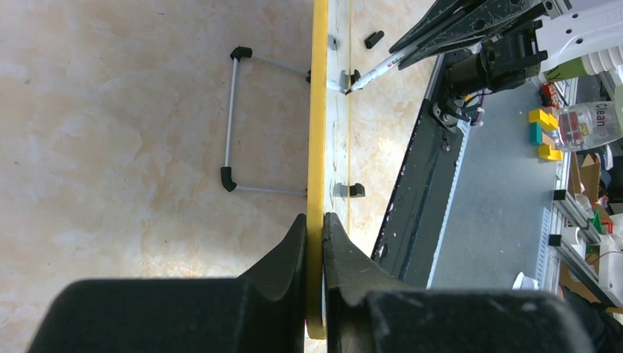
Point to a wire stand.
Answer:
(231,116)

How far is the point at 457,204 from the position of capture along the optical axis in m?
0.577

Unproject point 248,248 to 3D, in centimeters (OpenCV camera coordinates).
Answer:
(-6.5, 7.5, 35.0)

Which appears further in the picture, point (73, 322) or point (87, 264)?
point (87, 264)

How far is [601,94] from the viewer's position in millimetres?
1167

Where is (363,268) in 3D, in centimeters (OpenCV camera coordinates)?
(1.3, 2.4, 8.6)

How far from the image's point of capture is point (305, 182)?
1.311 ft

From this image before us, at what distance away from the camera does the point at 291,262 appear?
0.088 metres

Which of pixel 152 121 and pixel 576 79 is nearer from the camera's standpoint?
pixel 152 121

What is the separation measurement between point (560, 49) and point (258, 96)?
41.6cm

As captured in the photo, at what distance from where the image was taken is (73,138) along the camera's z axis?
0.273 m

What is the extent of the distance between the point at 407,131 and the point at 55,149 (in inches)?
17.43

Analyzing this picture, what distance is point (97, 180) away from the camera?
11.02 inches

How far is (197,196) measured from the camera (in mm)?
325

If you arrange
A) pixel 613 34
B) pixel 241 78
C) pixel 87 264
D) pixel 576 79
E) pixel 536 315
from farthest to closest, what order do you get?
1. pixel 576 79
2. pixel 613 34
3. pixel 241 78
4. pixel 87 264
5. pixel 536 315

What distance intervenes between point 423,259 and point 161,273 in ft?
1.218

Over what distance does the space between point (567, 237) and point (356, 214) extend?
2.290 ft

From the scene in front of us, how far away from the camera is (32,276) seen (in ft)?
0.817
